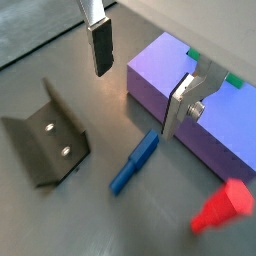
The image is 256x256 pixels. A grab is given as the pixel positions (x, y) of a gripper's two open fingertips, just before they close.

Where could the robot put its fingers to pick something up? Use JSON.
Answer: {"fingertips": [[125, 153], [144, 175]]}

